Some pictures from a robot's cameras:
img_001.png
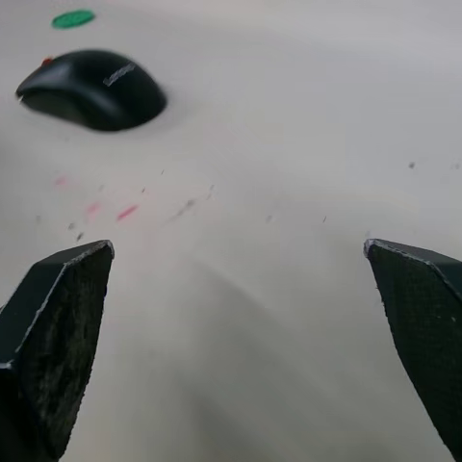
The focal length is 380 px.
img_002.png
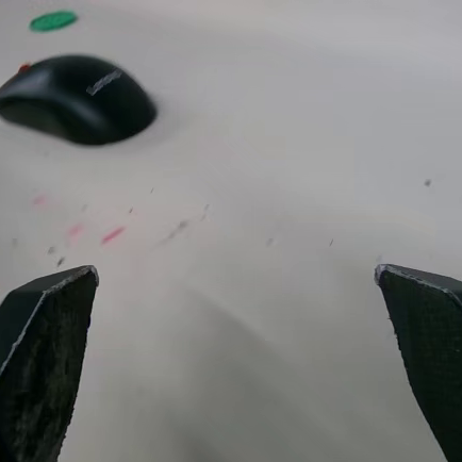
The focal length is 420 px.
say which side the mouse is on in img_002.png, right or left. Left.
